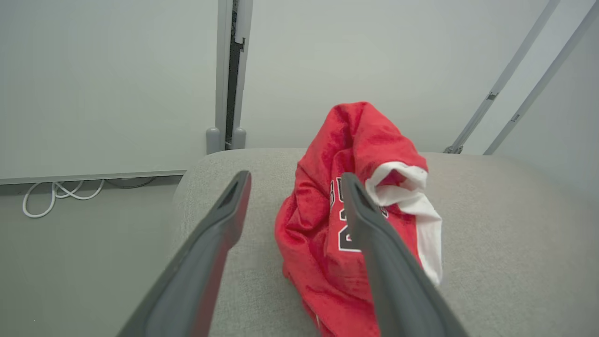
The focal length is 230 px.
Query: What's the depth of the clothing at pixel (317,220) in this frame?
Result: 19.5 cm
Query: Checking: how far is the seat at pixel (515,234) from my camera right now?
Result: 38.9 cm
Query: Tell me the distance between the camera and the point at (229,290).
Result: 23.4 cm
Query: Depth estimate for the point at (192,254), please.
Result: 6.6 cm
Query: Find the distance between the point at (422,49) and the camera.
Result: 73.8 cm
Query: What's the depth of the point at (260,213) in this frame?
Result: 31.5 cm
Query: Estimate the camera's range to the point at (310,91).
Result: 72.0 cm
